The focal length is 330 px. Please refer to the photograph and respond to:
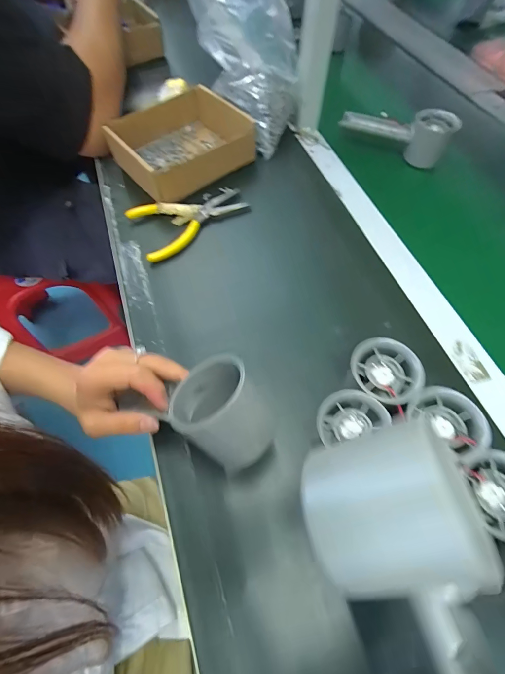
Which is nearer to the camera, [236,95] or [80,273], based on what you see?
[236,95]

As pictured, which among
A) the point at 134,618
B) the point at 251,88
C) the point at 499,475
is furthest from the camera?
the point at 251,88

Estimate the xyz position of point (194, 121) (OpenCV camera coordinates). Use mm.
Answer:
(-89, -330, 509)

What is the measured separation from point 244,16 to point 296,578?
26.63 inches

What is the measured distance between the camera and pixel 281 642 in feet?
1.173

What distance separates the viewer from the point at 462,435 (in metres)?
0.253

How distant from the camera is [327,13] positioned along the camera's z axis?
0.373m

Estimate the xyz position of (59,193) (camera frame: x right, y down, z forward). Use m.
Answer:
(-0.339, -0.251, 0.584)

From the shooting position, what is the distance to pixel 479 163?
570 millimetres

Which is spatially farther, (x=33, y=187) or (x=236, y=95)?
(x=33, y=187)

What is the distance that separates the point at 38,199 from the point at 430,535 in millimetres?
731

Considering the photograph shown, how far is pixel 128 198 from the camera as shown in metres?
0.451

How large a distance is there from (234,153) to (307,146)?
12.7 centimetres

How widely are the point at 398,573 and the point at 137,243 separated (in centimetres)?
41.2

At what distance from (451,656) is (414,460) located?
0.058 meters

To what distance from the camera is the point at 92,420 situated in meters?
0.263

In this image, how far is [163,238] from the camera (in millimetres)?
419

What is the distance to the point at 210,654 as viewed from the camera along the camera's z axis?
358 millimetres

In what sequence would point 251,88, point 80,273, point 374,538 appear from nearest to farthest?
1. point 374,538
2. point 251,88
3. point 80,273

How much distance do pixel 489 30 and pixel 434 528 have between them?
108.3cm

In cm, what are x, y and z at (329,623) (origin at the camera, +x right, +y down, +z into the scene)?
(8.4, 31.1, 36.1)

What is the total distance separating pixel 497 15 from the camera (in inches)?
27.59
